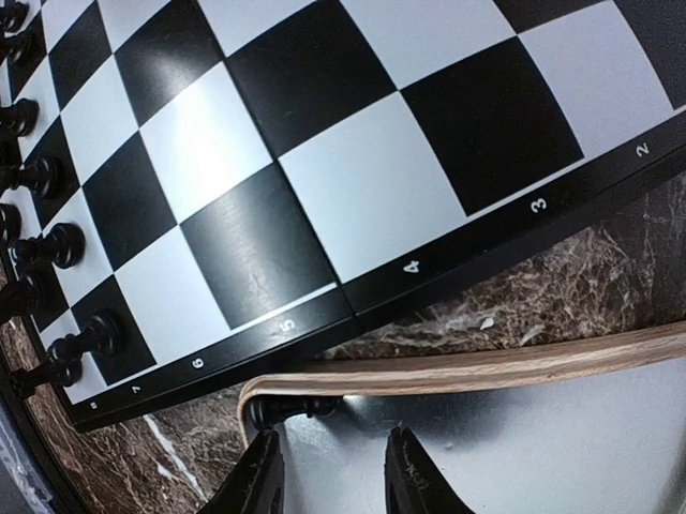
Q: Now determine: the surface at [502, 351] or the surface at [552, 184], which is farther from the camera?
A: the surface at [502, 351]
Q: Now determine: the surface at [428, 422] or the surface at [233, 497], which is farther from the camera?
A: the surface at [428, 422]
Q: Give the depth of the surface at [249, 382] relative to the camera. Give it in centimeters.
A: 10.1 cm
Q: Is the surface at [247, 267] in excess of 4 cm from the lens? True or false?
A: true
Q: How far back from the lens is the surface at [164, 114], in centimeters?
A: 8.8 cm
